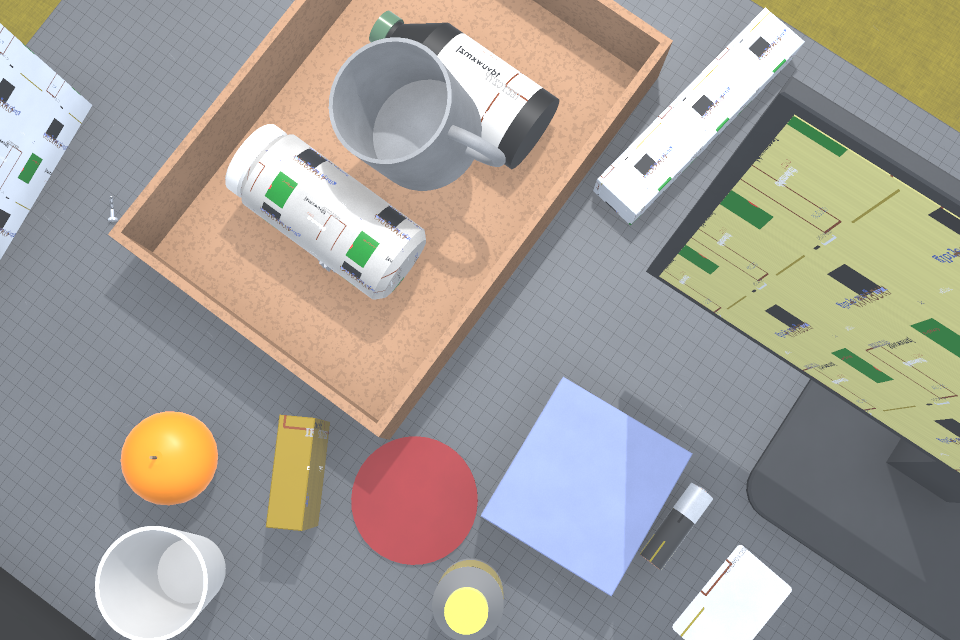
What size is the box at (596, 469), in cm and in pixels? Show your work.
Real size ≈ 12.0 cm
Opposite edges: (546, 555), (628, 416)
Size in the image = sqrt((628 - 546)^2 + (555 - 416)^2) = 161 px
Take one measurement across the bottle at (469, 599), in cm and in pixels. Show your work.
Real size ≈ 5.0 cm
Opposite edges: (433, 599), (503, 599)
Size in the image = 503 - 433 = 70 px
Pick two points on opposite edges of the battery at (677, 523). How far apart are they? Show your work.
Real size ≈ 7.0 cm
Opposite edges: (650, 561), (703, 489)
Size in the image = sqrt((703 - 650)^2 + (561 - 489)^2) = 89 px
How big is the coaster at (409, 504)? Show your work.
Real size ≈ 10.1 cm
Opposite edges: (369, 545), (459, 455)
Size in the image = sqrt((459 - 369)^2 + (545 - 455)^2) = 127 px
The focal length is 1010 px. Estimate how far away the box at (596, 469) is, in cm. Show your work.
Depth = focal length * real size / size in the image = 1010 * 12.0 / 161 = 75.3 cm
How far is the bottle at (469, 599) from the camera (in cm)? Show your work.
Depth = focal length * real size / size in the image = 1010 * 5.0 / 70 = 72.1 cm
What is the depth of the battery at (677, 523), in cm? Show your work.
Depth = focal length * real size / size in the image = 1010 * 7.0 / 89 = 79.4 cm
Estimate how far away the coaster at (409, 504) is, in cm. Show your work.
Depth = focal length * real size / size in the image = 1010 * 10.1 / 127 = 80.3 cm
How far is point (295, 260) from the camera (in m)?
0.838
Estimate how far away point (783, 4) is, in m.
1.801
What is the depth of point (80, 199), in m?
0.852
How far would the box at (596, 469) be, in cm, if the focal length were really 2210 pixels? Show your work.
Depth = focal length * real size / size in the image = 2210 * 12.0 / 161 = 164.7 cm
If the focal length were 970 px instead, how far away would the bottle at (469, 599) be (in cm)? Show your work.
Depth = focal length * real size / size in the image = 970 * 5.0 / 70 = 69.3 cm
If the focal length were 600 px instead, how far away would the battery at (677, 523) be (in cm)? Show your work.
Depth = focal length * real size / size in the image = 600 * 7.0 / 89 = 47.2 cm
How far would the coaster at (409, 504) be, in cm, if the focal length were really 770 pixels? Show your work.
Depth = focal length * real size / size in the image = 770 * 10.1 / 127 = 61.2 cm
